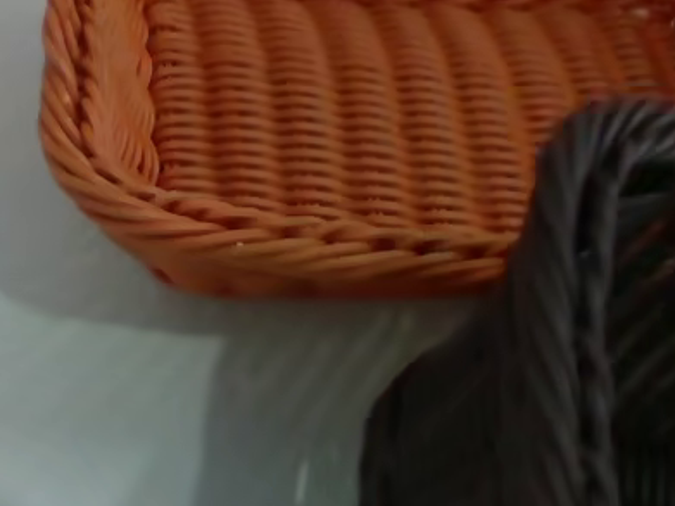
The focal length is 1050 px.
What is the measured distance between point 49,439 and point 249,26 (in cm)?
17.6

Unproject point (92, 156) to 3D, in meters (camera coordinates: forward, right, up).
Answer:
(0.256, -0.060, 0.024)

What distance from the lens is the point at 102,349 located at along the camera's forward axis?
324mm

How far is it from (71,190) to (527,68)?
0.745 feet

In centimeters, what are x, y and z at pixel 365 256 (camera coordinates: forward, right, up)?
(26.9, 0.7, -0.1)

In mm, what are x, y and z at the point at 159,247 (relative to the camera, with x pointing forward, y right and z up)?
(255, -44, 1)

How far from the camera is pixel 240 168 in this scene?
362mm

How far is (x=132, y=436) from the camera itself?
0.311 meters

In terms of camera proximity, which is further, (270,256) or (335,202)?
(335,202)

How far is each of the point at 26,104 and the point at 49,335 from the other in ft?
0.301

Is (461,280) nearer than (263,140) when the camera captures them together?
Yes

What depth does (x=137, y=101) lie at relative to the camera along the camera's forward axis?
13.84 inches

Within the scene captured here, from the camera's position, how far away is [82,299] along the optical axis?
1.088ft

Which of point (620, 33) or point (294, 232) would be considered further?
point (620, 33)

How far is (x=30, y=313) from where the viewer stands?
0.325 metres

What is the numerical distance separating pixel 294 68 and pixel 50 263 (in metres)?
0.118

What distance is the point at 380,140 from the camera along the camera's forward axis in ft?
1.251

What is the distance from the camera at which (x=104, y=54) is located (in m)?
0.278

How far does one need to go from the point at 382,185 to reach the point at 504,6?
112 mm

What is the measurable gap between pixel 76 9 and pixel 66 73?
24mm

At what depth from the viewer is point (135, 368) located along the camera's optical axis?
323mm
